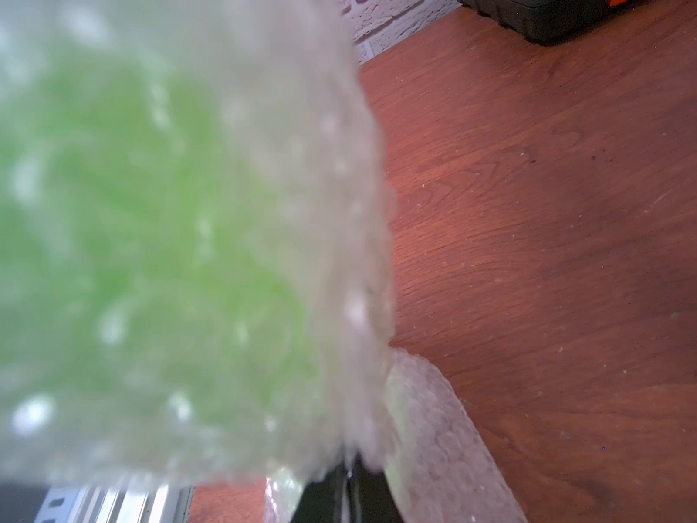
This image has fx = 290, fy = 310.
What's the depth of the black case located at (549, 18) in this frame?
246 millimetres or so.
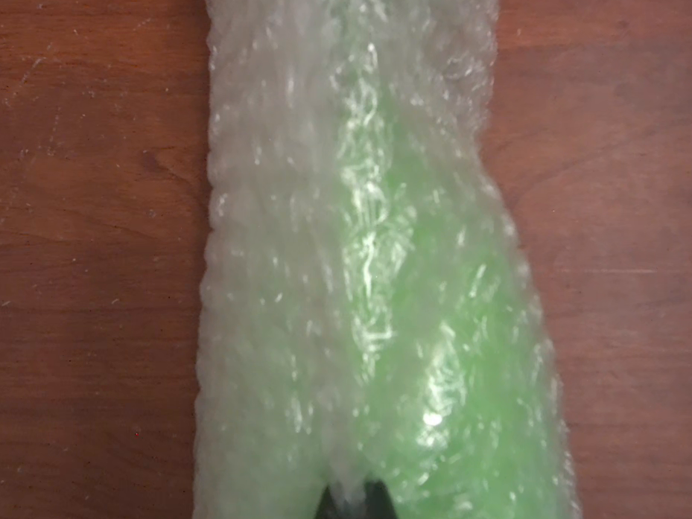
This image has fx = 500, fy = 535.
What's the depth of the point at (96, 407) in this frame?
194 millimetres or so.
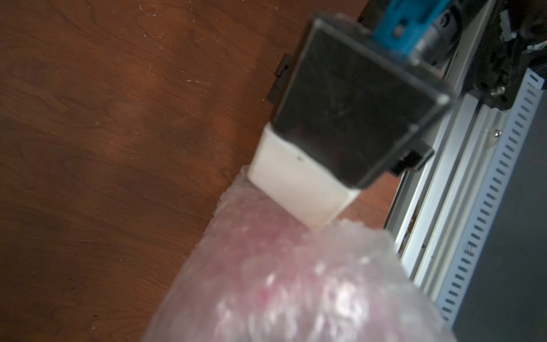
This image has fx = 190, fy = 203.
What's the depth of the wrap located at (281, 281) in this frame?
53 millimetres or so.
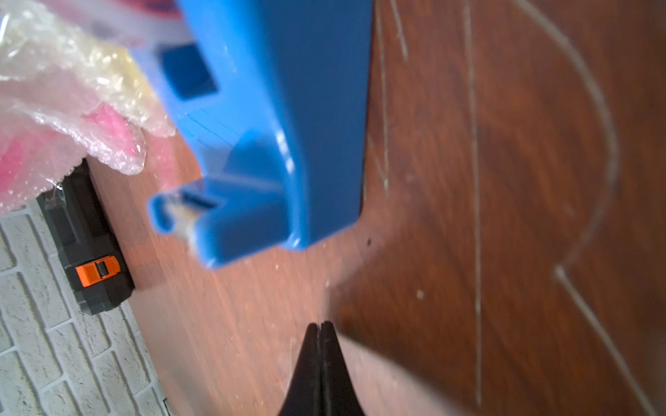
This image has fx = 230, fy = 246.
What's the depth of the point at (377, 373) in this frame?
89 millimetres or so.
